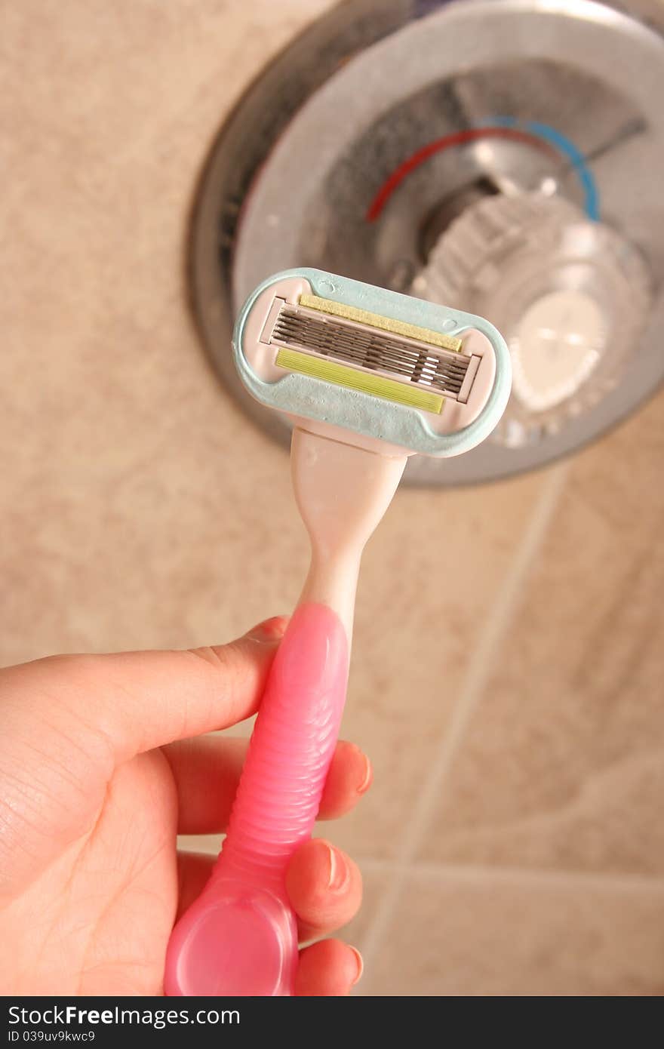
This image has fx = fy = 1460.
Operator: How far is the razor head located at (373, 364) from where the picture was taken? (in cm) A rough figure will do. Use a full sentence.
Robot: The depth of the razor head located at (373, 364) is 24 cm.
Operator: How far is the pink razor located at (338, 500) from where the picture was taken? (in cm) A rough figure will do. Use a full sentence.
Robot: The depth of the pink razor located at (338, 500) is 26 cm.
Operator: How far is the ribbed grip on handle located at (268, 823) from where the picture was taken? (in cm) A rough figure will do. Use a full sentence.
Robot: The depth of the ribbed grip on handle located at (268, 823) is 27 cm.
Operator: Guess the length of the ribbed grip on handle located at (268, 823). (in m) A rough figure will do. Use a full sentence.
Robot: The estimate for the length of the ribbed grip on handle located at (268, 823) is 0.07 m.
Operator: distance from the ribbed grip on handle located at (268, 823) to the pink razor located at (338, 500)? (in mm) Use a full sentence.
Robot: The distance separating the ribbed grip on handle located at (268, 823) and the pink razor located at (338, 500) is roughly 62 mm.
